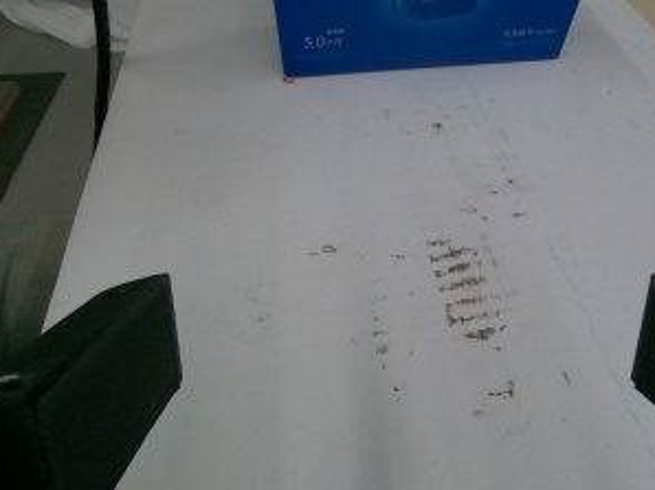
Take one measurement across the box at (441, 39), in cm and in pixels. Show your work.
Actual span ≈ 24.1 cm
Opposite edges: (280, 39), (563, 39)
Span in pixels = 563 - 280 = 283 px
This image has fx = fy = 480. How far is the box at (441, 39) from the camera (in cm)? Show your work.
Depth = focal length * actual span / span in pixels = 480 * 24.1 / 283 = 40.9 cm
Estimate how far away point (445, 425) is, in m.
0.230
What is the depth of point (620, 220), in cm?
31.0
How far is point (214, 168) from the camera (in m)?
0.339
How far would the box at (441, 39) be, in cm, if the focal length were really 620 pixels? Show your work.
Depth = focal length * actual span / span in pixels = 620 * 24.1 / 283 = 52.8 cm
